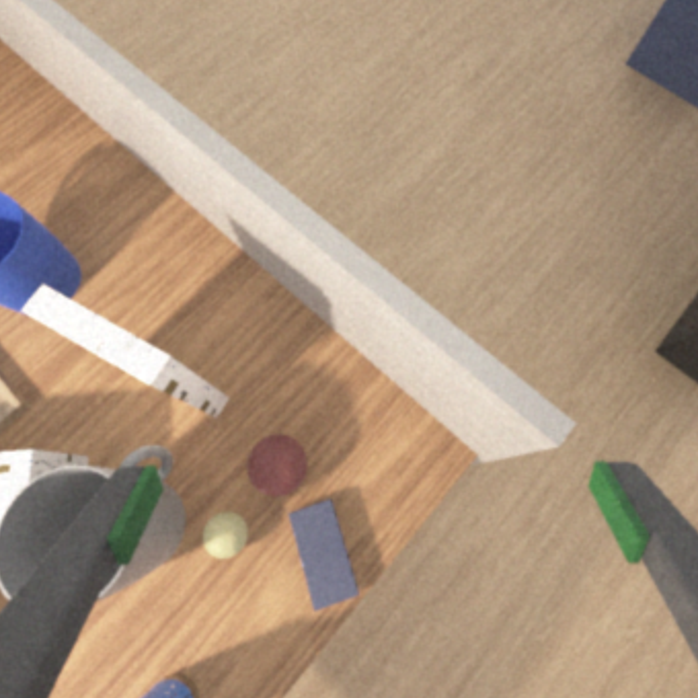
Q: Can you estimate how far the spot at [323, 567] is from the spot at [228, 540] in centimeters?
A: 8.8 cm
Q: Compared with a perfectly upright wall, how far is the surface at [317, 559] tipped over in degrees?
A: 90°
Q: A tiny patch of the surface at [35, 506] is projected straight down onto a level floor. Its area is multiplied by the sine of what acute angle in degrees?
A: 1°
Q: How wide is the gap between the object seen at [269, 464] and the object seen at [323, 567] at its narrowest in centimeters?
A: 1.7 cm
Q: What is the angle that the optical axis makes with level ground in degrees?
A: 74°
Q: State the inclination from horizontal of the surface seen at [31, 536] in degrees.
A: 89°
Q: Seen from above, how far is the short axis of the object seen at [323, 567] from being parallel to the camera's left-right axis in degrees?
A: 15°
